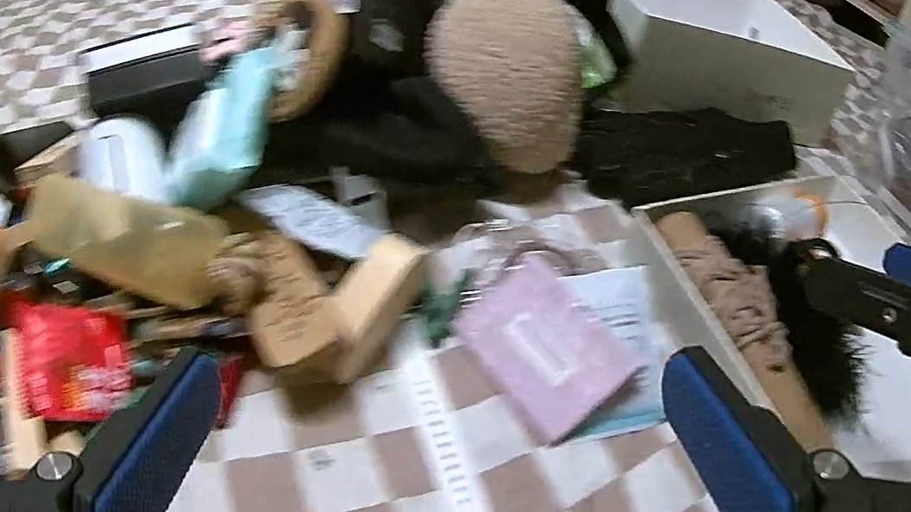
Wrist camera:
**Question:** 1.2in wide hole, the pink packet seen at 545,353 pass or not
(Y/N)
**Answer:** N

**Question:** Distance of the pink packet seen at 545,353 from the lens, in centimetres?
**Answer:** Around 27.9cm.

